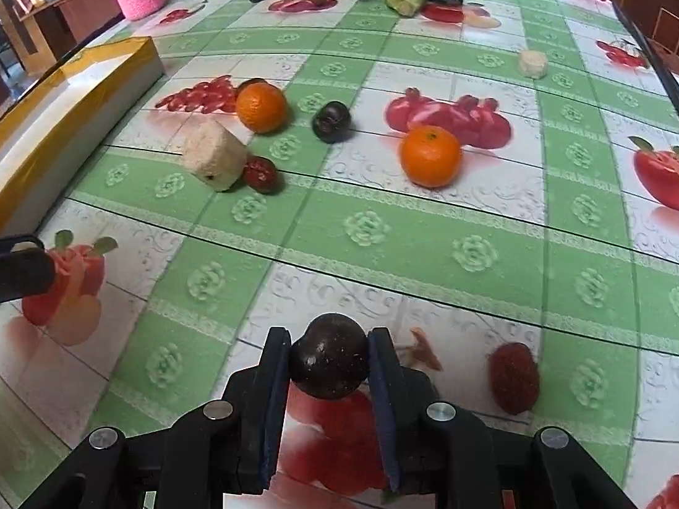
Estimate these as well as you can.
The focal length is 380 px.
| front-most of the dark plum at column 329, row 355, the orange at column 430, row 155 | the dark plum |
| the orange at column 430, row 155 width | 0.03 meters |
